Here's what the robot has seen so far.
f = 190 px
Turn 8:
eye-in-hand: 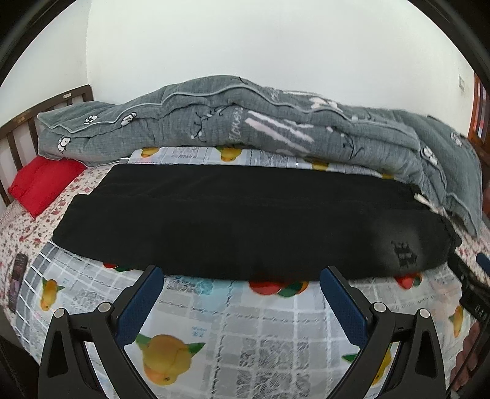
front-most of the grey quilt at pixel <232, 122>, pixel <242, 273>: pixel <242, 273>
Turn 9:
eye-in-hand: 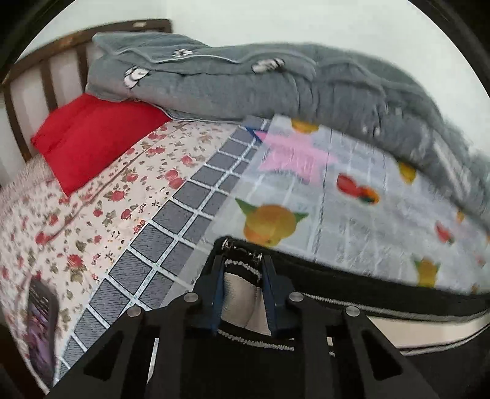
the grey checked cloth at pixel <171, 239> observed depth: 7in
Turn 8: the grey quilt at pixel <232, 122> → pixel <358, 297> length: 18in
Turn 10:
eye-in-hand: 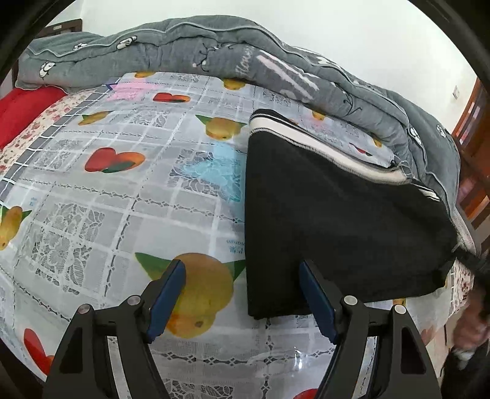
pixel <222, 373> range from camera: 4in
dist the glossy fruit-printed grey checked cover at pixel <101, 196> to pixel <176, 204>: 3in
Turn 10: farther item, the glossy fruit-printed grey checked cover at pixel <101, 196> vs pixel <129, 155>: pixel <129, 155>
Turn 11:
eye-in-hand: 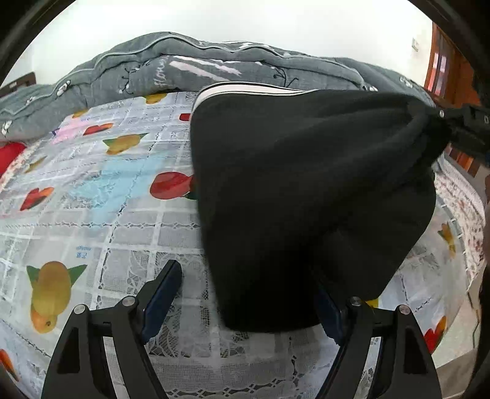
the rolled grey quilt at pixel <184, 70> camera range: 13in
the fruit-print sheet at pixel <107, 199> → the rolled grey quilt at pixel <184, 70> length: 15in
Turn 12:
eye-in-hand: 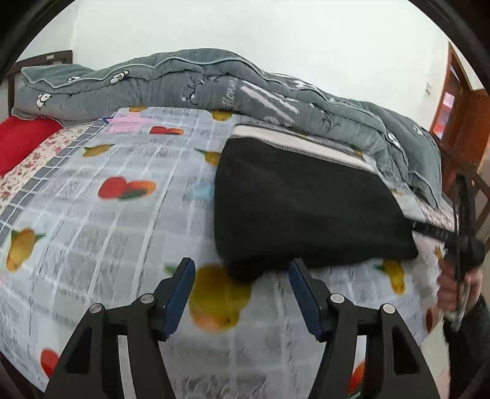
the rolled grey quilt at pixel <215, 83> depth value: 17in
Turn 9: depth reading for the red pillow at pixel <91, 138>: 10in
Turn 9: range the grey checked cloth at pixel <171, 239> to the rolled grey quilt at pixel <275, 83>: 14in
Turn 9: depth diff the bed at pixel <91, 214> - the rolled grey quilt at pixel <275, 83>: -4in
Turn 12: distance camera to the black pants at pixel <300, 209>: 8in
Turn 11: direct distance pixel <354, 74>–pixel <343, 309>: 24in
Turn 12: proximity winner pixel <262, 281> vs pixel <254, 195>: pixel <262, 281>
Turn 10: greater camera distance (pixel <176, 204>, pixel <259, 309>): pixel <176, 204>
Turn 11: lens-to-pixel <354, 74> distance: 14in
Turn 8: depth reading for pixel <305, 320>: 8in
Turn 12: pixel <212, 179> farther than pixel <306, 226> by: 3in
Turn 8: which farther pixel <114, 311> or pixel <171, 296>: pixel <171, 296>
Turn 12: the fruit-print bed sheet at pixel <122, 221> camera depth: 7in
